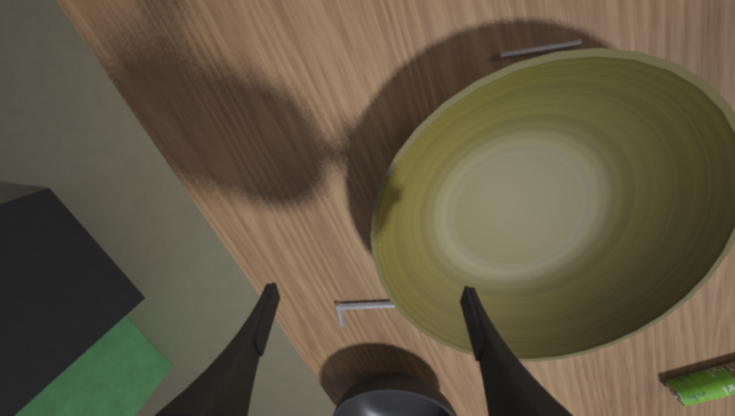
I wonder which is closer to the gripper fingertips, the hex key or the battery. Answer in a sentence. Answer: Among the hex key and the battery, the end effector's fingertips are closer to the hex key.
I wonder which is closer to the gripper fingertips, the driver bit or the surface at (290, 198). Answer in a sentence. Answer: Among the driver bit and the surface at (290, 198), the end effector's fingertips are closer to the surface at (290, 198).
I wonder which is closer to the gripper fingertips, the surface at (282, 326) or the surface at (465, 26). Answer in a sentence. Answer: Among the surface at (282, 326) and the surface at (465, 26), the end effector's fingertips are closer to the surface at (465, 26).
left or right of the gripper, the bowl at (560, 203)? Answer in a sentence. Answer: For alignment with the bowl at (560, 203), the direction of travel is right.
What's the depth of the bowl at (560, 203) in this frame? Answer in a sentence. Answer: From where the picture was taken, the bowl at (560, 203) is about 7.3 inches away.
